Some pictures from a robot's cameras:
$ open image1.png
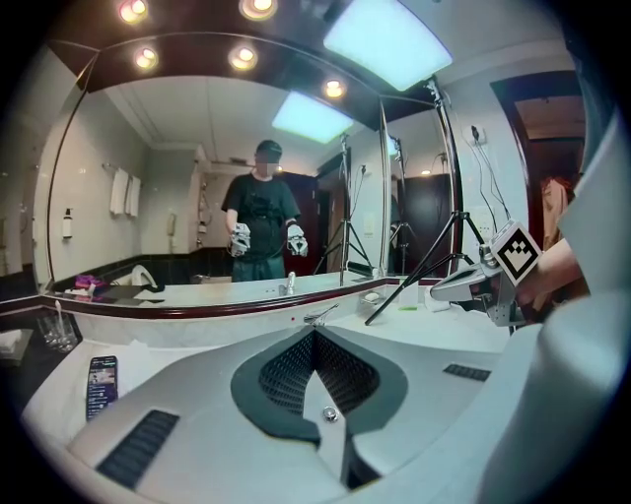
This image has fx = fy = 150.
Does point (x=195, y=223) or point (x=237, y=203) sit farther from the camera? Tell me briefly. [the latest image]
Point (x=195, y=223), by depth.
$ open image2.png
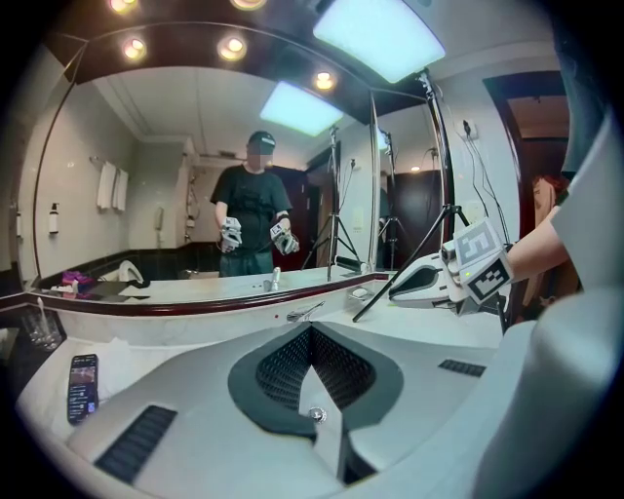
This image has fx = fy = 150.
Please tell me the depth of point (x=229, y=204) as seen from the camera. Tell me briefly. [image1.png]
About 3.0 feet.
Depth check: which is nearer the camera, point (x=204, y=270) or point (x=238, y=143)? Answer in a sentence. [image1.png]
The closer one is point (x=238, y=143).
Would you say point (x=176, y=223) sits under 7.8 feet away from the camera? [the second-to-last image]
yes
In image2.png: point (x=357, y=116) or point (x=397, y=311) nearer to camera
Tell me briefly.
Point (x=397, y=311), by the look of it.
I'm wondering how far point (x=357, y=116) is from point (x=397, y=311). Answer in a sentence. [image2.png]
The distance is about 4.3 feet.
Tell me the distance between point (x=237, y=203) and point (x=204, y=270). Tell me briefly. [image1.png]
Approximately 5.6 feet.
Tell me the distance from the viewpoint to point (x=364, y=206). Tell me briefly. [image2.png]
Estimated at 3.4 feet.
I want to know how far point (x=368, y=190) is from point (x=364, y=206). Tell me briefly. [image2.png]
Just about 0.4 feet.
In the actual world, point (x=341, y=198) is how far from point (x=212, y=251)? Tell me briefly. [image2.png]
roughly 6.4 feet
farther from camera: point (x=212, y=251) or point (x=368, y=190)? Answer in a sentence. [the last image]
The farther one is point (x=212, y=251).
